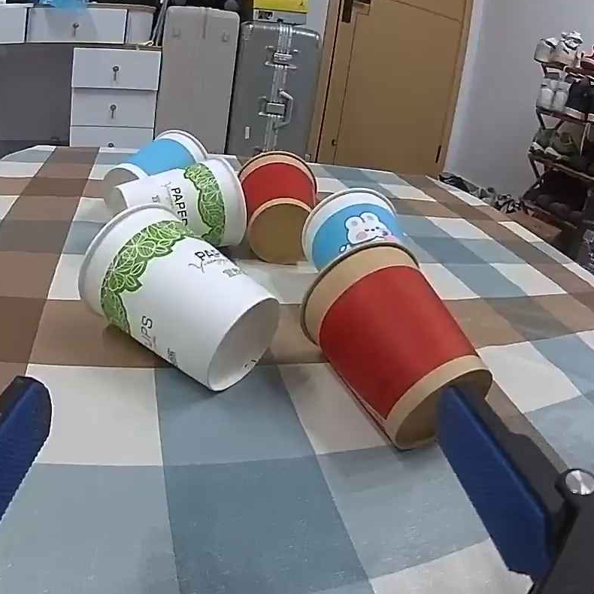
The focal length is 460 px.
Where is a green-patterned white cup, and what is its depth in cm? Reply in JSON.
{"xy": [164, 286], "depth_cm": 23.5}
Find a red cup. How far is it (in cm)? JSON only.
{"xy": [373, 313], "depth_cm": 22.7}
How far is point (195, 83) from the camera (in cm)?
237.0
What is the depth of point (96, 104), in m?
2.26
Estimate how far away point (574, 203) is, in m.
2.07
